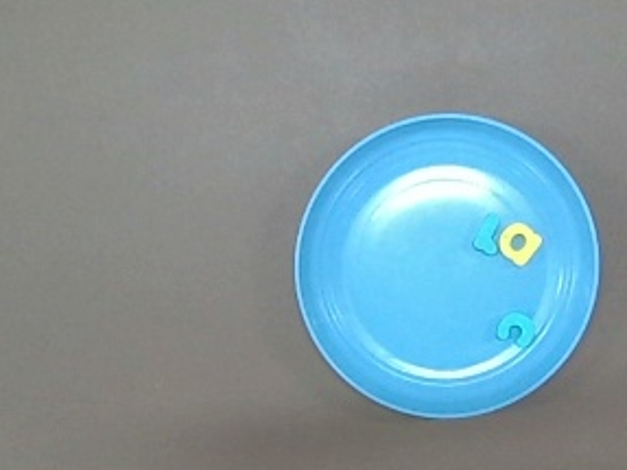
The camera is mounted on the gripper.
| the point at (66, 353) observed depth (centimeters) | 60 |
| the point at (136, 158) to the point at (66, 353) dist (centimeters) | 14 |
| the point at (57, 361) distance from lens (centimeters) | 60 |
| measured depth of the point at (374, 272) (centimeters) | 57 |
| the point at (374, 272) ↔ the point at (178, 31) distance (centimeters) | 20 |
| the point at (178, 31) depth estimate (centimeters) | 58 |
| the point at (243, 221) depth (from camera) (centimeters) | 58 |
